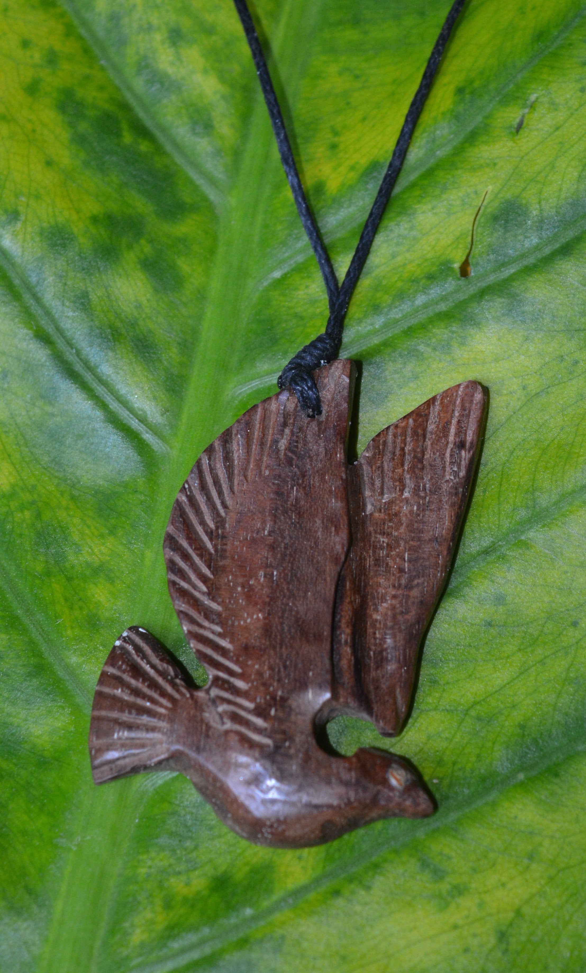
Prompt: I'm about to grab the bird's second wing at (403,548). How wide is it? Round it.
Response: Close to 1 centimetre.

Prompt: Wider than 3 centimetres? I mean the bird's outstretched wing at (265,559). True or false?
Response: False

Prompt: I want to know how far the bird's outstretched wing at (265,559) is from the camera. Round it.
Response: Roughly 13 centimetres from the viewpoint.

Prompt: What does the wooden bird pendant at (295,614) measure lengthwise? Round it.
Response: I'd put the wooden bird pendant at (295,614) at 5 centimetres.

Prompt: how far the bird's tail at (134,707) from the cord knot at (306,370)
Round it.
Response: About 4 centimetres.

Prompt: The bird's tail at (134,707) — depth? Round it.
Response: Approximately 13 centimetres.

